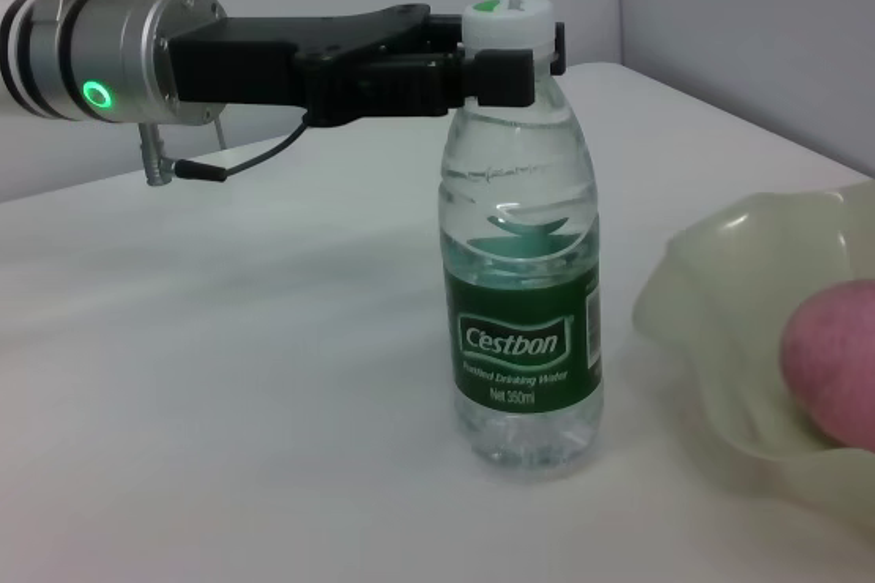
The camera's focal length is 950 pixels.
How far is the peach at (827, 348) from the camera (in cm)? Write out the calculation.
Actual size ≈ 5.3 cm
Endpoints: (827, 289), (827, 434)
Size in the image = 434 - 289 = 145 px
Distance from the camera = focal length * actual size / size in the image = 950 * 5.3 / 145 = 34.7 cm
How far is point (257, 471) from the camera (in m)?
0.405
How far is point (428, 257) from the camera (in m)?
0.557
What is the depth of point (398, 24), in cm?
35.2
